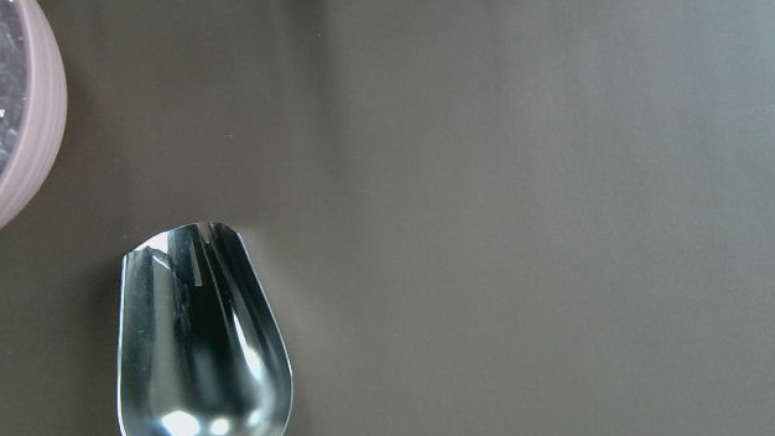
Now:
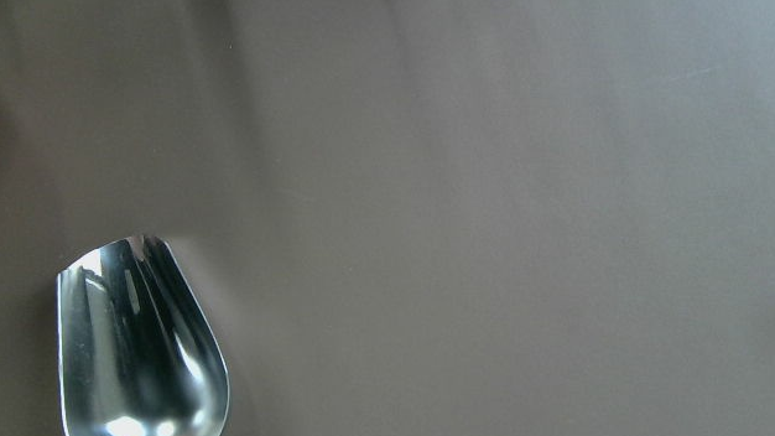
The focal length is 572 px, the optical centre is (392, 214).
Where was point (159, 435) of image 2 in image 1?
[213, 432]
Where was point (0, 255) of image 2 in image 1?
[63, 229]
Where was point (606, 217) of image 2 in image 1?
[696, 249]
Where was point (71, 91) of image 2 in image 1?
[151, 65]
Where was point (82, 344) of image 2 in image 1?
[142, 330]
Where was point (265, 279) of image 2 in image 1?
[333, 279]
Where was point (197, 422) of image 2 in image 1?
[253, 422]
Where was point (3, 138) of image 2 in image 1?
[77, 107]
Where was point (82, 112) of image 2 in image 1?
[161, 88]
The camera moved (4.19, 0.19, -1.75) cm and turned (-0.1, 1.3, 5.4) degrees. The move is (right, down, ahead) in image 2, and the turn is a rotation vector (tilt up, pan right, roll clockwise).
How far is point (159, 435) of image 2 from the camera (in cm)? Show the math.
In image 1: (213, 432)
Lens distortion: small
Without the rotation = (213, 432) rotated by (0.1, -1.3, -5.4) degrees = (220, 449)
Shift in x = 220 − 159 = 61 px
Pixels from centre = 220 − 392 = -172 px
Depth = (focal length × move right − pixels from centre × move ahead) ÷ shift = (572 × 4.19 − (-172) × (-1.75)) ÷ 61 = (2396.68 − 301) ÷ 61 = 2095.68 ÷ 61 = 34.4 cm
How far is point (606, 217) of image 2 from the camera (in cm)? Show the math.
In image 1: (696, 249)
Lens distortion: small
Without the rotation = (696, 249) rotated by (0.1, -1.3, -5.4) degrees = (681, 220)
Shift in x = 681 − 606 = 75 px
Pixels from centre = 681 − 392 = 289 px
Depth = (focal length × move right − pixels from centre × move ahead) ÷ shift = (572 × 4.19 − 289 × (-1.75)) ÷ 75 = (2396.68 − (-505.75)) ÷ 75 = 2902.43 ÷ 75 = 38.7 cm
